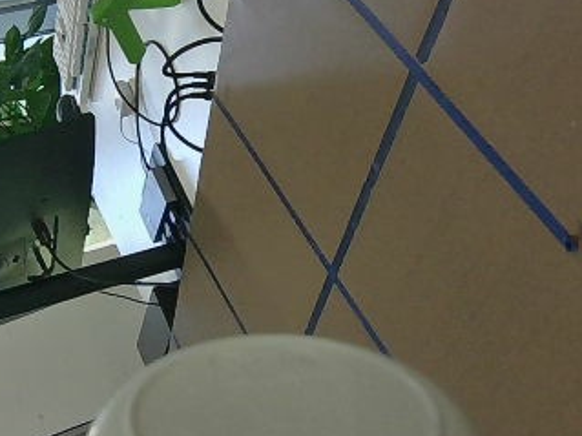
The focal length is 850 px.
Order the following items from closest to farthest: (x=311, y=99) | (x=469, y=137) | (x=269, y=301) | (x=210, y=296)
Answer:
1. (x=469, y=137)
2. (x=311, y=99)
3. (x=269, y=301)
4. (x=210, y=296)

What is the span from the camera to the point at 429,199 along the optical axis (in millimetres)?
599

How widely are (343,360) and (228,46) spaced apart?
694 mm

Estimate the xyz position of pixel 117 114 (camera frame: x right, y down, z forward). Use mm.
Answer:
(-288, -173, 1389)

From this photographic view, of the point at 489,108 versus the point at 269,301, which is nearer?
the point at 489,108

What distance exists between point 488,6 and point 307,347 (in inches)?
15.76

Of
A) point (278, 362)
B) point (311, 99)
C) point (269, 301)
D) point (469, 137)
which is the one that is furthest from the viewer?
point (269, 301)

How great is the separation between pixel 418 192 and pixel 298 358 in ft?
1.580

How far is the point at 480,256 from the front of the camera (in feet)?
1.872

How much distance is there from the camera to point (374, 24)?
595 mm

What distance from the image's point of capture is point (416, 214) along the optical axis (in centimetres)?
61.8

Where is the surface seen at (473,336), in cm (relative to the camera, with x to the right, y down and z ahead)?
(12.5, 8.1, 60.5)

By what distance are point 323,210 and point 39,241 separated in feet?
1.945

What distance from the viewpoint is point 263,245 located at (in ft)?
2.827

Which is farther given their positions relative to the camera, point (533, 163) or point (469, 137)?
point (469, 137)

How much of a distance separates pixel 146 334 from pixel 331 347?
1271mm

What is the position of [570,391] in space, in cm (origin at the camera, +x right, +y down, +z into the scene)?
(16.8, 10.4, 53.8)

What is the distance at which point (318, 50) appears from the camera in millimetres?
666

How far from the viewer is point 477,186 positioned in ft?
1.815

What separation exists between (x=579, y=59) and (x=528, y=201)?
9.8 cm

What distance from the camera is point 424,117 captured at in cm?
57.8

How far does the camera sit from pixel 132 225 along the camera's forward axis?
147.5 centimetres

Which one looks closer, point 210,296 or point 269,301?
point 269,301
